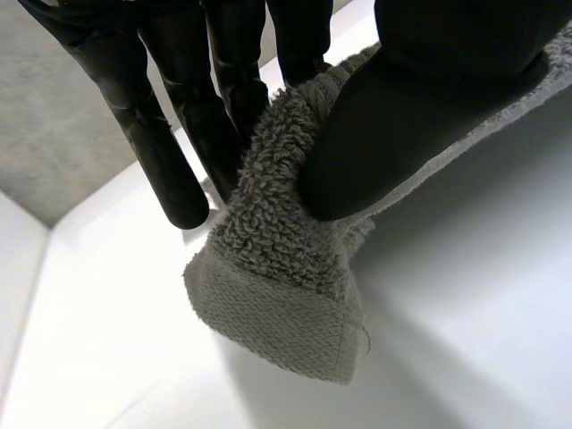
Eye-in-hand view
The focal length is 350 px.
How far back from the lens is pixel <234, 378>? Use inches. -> About 8.8 in
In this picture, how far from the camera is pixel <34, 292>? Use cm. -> About 45.8 cm
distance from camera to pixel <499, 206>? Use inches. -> About 9.0 in
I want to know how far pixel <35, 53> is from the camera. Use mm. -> About 553 mm
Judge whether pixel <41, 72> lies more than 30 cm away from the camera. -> Yes
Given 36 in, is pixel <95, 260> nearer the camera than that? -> Yes
